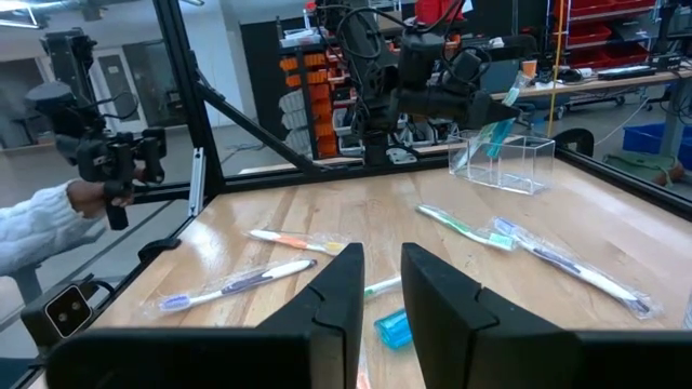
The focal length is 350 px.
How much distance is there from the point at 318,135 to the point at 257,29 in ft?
7.09

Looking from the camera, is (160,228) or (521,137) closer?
(521,137)

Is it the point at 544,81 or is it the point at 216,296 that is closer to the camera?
the point at 216,296

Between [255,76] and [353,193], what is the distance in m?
4.07

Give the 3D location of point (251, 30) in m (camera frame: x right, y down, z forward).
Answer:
(-1.156, -1.971, 4.137)

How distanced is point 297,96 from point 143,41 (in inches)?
114.50

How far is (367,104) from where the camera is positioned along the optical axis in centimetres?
67.2

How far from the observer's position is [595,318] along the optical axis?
1.002 feet

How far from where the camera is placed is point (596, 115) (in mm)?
4112

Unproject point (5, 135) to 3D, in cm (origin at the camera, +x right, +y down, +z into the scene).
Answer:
(-373.0, -66.3, 377.7)

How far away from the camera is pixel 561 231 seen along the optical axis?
0.45 m

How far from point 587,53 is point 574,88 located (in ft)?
7.37

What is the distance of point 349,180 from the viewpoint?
2.441 feet

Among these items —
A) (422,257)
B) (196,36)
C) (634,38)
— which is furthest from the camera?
(196,36)

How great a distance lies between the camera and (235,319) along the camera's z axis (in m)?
0.36

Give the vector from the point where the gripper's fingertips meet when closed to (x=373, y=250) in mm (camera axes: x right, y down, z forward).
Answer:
(22, 52, 352)

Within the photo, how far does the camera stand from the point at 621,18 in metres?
3.81

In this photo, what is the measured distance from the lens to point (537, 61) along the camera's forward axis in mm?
2486

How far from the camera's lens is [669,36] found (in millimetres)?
2479

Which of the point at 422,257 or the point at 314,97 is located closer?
the point at 422,257

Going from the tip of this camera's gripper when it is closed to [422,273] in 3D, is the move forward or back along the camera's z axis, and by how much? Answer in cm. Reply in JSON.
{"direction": "back", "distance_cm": 2.6}

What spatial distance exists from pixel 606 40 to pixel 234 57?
14.421ft

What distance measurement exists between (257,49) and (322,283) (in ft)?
15.08

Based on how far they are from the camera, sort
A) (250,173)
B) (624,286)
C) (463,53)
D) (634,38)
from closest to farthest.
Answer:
(624,286) → (463,53) → (250,173) → (634,38)

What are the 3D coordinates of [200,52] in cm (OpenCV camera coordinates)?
(-201.4, -196.1, 472.8)

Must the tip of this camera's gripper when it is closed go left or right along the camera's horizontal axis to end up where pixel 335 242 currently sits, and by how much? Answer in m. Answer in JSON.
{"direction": "left", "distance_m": 0.029}

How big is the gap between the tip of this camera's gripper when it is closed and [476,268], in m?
0.32
